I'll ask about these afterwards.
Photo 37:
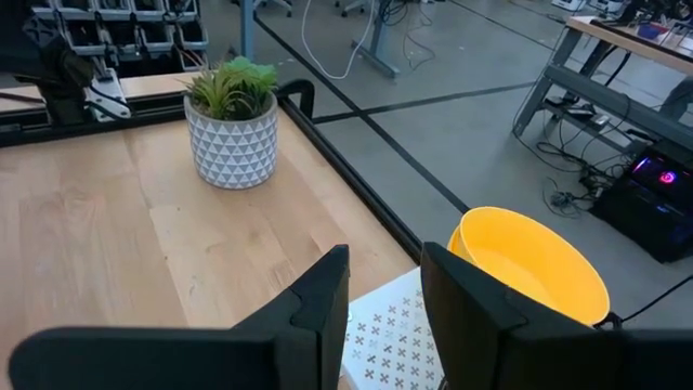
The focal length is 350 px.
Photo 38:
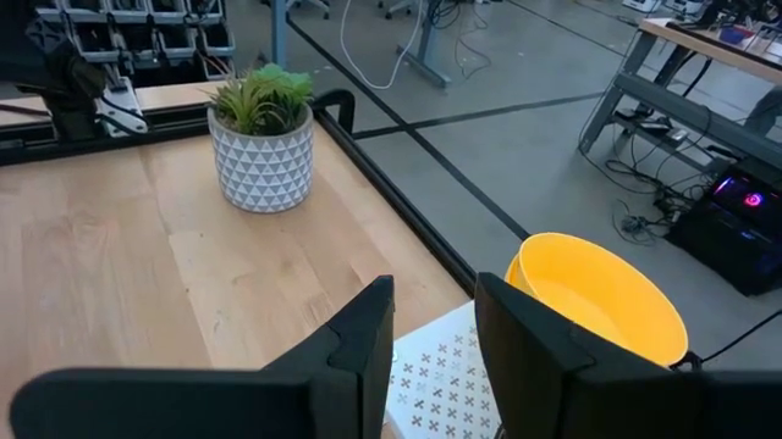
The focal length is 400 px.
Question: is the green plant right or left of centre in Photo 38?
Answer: left

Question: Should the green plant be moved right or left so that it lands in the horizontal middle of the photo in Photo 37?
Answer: right

